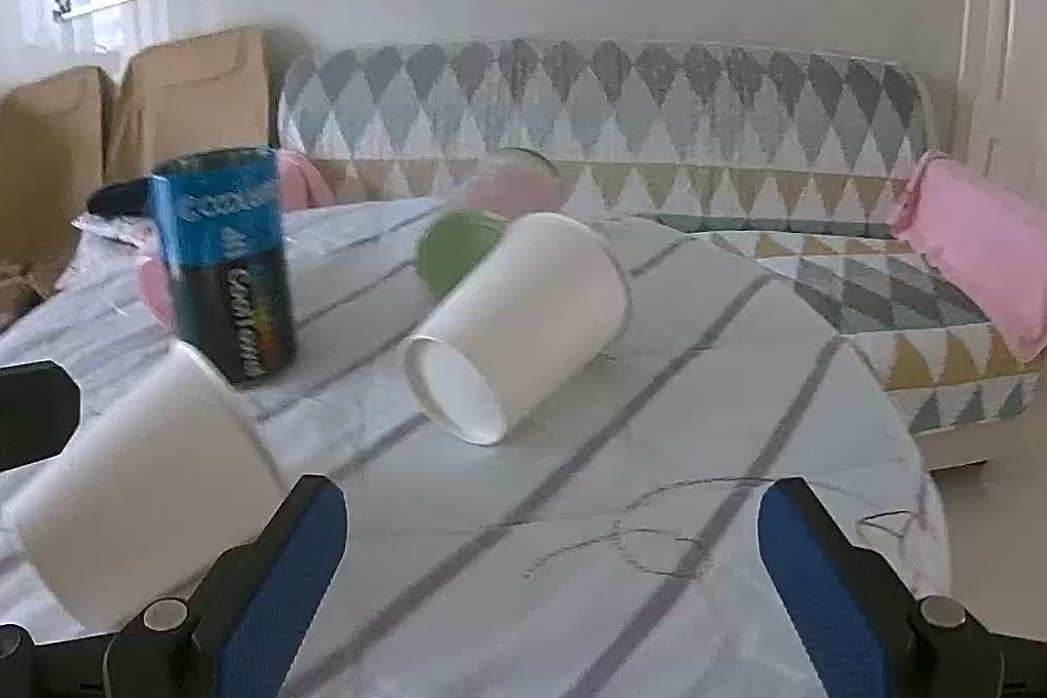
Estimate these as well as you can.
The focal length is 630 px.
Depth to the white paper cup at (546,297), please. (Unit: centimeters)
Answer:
24.4
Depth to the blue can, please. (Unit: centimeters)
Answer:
24.0
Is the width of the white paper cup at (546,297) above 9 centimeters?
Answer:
No
